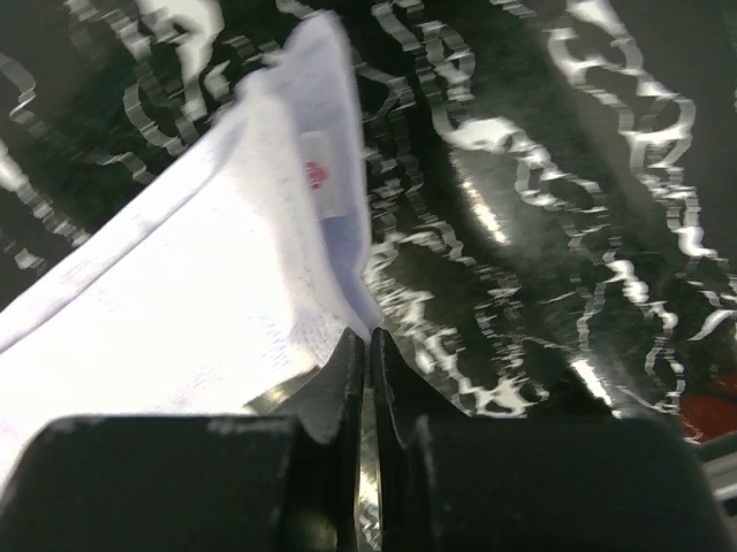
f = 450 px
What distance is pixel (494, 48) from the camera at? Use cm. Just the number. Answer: 18.8
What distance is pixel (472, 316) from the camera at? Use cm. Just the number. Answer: 24.4
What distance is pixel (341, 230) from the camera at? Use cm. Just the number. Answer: 22.5
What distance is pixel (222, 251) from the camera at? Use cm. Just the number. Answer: 23.6
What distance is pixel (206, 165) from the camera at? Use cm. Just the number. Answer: 21.9
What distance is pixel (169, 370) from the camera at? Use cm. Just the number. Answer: 27.2
